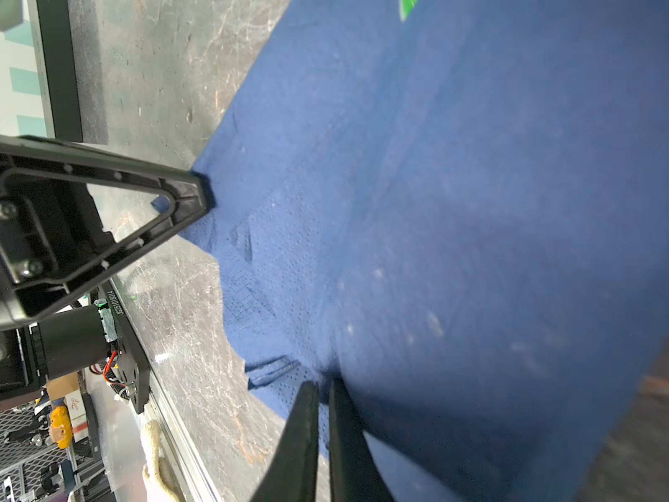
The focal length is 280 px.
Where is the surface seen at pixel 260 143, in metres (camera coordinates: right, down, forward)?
(-0.027, -0.036, 0.099)

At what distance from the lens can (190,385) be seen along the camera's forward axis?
0.199m

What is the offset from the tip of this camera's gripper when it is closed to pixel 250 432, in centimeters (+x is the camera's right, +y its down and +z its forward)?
(-4.0, 4.2, 5.3)

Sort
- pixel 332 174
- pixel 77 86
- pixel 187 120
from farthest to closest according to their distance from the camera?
1. pixel 77 86
2. pixel 187 120
3. pixel 332 174

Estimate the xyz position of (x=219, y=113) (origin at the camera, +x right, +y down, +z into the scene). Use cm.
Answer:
(-5.3, -5.9, 12.4)

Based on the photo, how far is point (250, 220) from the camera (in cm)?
10.9

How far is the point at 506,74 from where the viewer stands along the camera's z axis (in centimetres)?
5.0

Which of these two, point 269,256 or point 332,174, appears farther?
point 269,256

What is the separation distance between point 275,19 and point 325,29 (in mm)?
32

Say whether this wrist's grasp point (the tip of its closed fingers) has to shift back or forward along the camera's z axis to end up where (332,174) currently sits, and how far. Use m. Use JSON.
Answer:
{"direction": "back", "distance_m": 0.020}

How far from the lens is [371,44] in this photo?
0.063 metres

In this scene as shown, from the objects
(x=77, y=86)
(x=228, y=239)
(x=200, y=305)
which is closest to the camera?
(x=228, y=239)

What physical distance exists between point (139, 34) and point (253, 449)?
0.244m

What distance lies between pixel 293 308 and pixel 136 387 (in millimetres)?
276

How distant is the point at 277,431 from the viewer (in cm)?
13.1

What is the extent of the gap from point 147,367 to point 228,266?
0.710 feet

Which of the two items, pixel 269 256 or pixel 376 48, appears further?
pixel 269 256

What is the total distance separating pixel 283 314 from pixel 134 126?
197 millimetres

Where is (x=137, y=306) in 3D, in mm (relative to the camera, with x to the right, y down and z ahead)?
(-189, 49, 263)

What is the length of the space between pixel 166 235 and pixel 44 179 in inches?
1.94

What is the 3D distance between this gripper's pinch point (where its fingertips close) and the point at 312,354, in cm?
1.4

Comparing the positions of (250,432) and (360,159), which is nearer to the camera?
(360,159)

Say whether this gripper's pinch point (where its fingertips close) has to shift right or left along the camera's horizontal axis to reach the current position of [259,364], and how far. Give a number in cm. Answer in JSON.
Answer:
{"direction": "left", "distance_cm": 2.8}

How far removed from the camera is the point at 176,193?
0.115 metres

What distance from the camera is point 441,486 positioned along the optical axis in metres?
0.070

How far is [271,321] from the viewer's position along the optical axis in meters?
0.111

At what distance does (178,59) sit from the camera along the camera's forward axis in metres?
0.143
